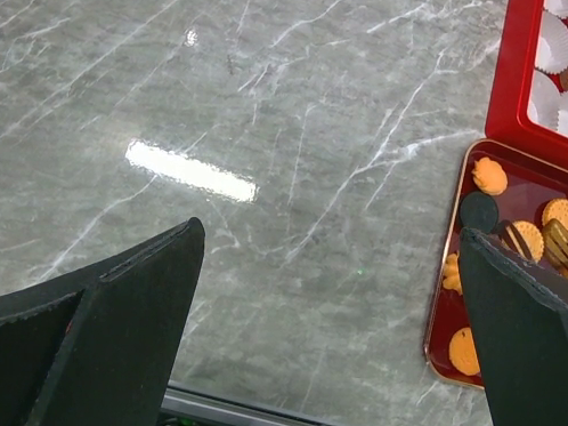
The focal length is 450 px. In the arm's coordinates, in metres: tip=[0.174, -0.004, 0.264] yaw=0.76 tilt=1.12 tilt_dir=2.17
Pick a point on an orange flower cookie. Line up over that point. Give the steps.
Orange flower cookie: at (489, 176)
Spot straight below the gripper: (247, 260)
Error right in the picture ≈ 0.232 m
Error up in the picture ≈ 0.087 m
Picture right, in the arm's axes = (cos(yaw), sin(yaw)) = (cos(0.76), sin(0.76)) = (0.725, 0.689)
Picture up, in the arm's axes = (-sin(yaw), cos(yaw)) = (-0.689, 0.725)
Move = error right × picture right + error up × picture up = 0.232 × (0.725, 0.689) + 0.087 × (-0.689, 0.725) = (0.108, 0.223) m
Target = tip + move = (0.174, -0.004) + (0.108, 0.223) = (0.282, 0.219) m
Distance to move = √(0.108² + 0.223²) = 0.248 m
Lined up before the move (within 0.02 m)? 0.248 ≥ 0.02, so no
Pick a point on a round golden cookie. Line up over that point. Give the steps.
Round golden cookie: at (464, 359)
Spot straight below the gripper: (247, 260)
Error right in the picture ≈ 0.206 m
Error up in the picture ≈ -0.088 m
Picture right, in the arm's axes = (cos(yaw), sin(yaw)) = (cos(0.76), sin(0.76)) = (0.725, 0.689)
Picture up, in the arm's axes = (-sin(yaw), cos(yaw)) = (-0.689, 0.725)
Move = error right × picture right + error up × picture up = 0.206 × (0.725, 0.689) + (-0.088) × (-0.689, 0.725) = (0.210, 0.078) m
Target = tip + move = (0.174, -0.004) + (0.210, 0.078) = (0.384, 0.074) m
Distance to move = √(0.210² + 0.078²) = 0.224 m
Lined up before the move (within 0.02 m)? 0.224 ≥ 0.02, so no
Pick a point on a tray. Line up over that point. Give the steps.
Tray: at (510, 125)
Spot straight below the gripper: (247, 260)
Error right in the picture ≈ 0.243 m
Error up in the picture ≈ 0.137 m
Picture right, in the arm's axes = (cos(yaw), sin(yaw)) = (cos(0.76), sin(0.76)) = (0.725, 0.689)
Picture up, in the arm's axes = (-sin(yaw), cos(yaw)) = (-0.689, 0.725)
Move = error right × picture right + error up × picture up = 0.243 × (0.725, 0.689) + 0.137 × (-0.689, 0.725) = (0.082, 0.267) m
Target = tip + move = (0.174, -0.004) + (0.082, 0.267) = (0.256, 0.263) m
Distance to move = √(0.082² + 0.267²) = 0.279 m
Lined up before the move (within 0.02 m)? 0.279 ≥ 0.02, so no
